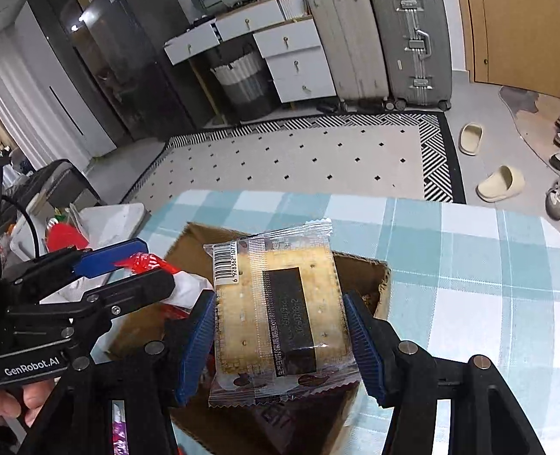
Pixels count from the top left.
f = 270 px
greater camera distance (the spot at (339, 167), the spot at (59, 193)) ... The spot at (59, 193)
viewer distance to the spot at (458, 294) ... 23.2 centimetres
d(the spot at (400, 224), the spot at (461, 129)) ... 122.4 centimetres
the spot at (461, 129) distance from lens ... 108.9 centimetres
